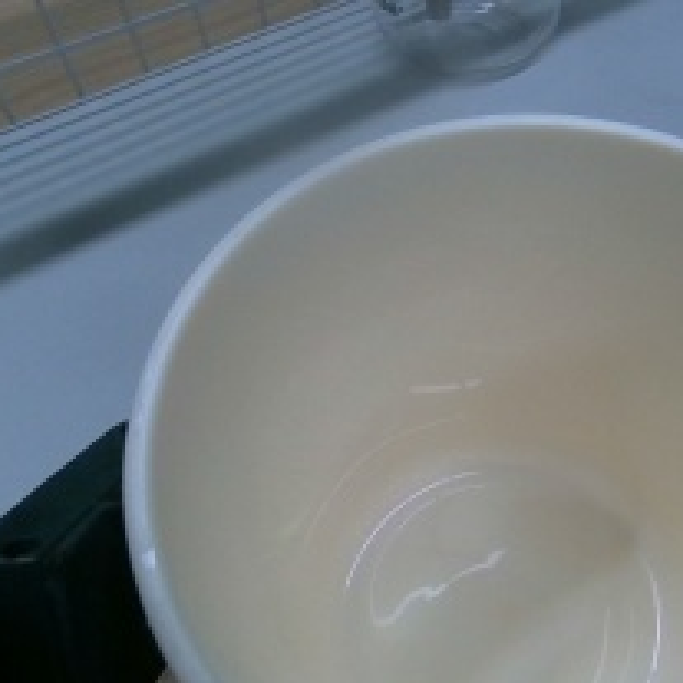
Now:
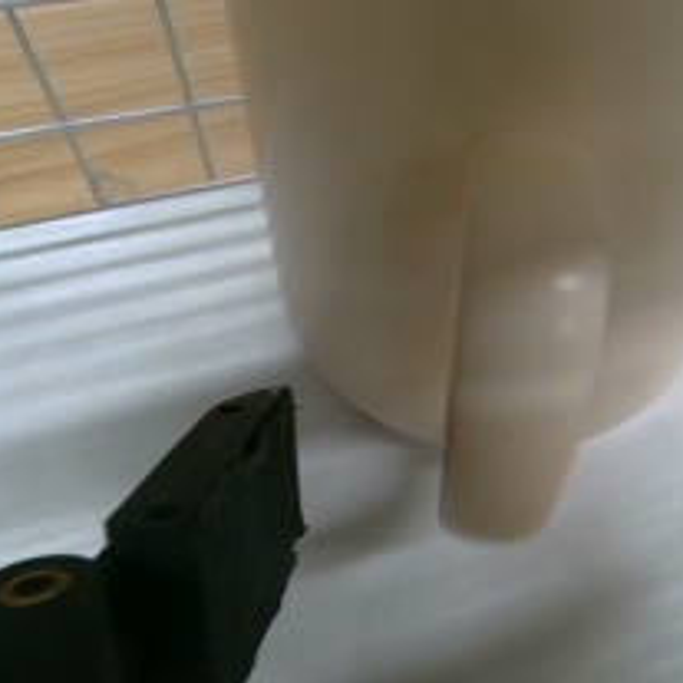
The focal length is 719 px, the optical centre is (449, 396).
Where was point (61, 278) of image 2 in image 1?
out of view
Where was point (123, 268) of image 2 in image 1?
out of view
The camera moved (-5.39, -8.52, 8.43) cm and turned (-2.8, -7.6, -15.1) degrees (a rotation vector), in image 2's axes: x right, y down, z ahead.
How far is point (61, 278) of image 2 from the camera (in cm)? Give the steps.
Same point in image 1: out of view, so can't triangulate
Depth: about 15.0 cm
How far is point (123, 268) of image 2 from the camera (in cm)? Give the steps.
Same point in image 1: out of view, so can't triangulate
Depth: about 15.2 cm
